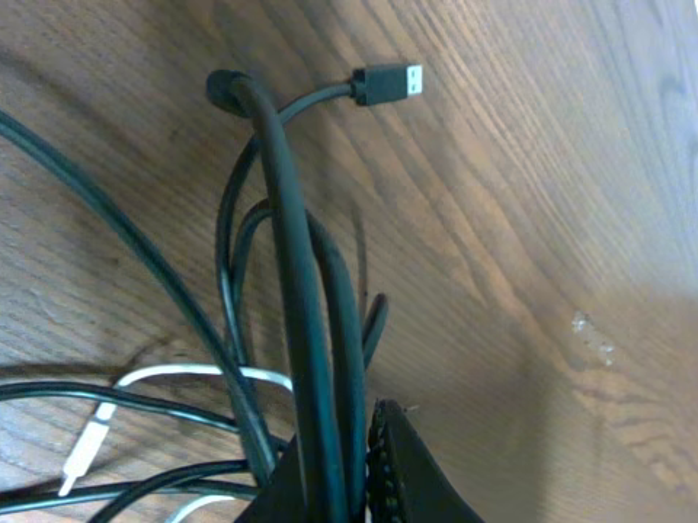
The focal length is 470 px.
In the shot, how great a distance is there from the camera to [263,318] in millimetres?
189

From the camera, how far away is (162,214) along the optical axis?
0.527 ft

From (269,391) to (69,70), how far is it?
13.3 cm

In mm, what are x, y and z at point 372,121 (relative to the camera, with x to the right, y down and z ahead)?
(11, -62, 209)

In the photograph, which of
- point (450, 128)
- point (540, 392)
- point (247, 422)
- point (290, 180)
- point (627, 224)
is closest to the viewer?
point (290, 180)

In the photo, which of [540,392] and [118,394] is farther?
[540,392]

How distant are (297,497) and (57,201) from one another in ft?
0.41

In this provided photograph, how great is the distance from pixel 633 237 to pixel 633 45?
15.0 centimetres

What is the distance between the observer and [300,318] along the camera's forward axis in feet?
0.24

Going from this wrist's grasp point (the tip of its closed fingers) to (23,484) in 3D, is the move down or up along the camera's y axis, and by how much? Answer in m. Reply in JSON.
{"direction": "down", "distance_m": 0.036}

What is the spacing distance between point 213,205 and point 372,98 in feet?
0.28

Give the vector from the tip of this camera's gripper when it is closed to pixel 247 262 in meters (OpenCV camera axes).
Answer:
(-0.039, -0.034, 0.087)

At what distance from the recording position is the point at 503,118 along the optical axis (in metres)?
0.26

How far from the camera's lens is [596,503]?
417 mm

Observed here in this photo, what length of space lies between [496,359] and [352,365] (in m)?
0.23

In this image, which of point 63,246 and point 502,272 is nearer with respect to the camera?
point 63,246

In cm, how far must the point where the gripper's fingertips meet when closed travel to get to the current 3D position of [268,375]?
10.4

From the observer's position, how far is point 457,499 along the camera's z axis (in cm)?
6.0

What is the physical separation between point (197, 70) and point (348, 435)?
0.14m

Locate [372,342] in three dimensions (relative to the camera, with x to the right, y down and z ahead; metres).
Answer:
(0.011, 0.036, 0.212)

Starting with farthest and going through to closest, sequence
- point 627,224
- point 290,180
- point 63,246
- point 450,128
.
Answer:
point 627,224 > point 450,128 > point 63,246 > point 290,180

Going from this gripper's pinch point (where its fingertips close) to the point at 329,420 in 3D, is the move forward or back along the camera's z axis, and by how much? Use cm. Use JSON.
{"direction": "back", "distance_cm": 2.7}

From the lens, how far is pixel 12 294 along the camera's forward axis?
13.8 cm

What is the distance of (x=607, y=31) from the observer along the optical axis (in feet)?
1.05

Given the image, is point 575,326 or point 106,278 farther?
point 575,326

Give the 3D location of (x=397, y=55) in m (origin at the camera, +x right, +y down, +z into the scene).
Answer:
(0.022, -0.093, 0.213)

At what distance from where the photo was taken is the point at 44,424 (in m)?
0.15
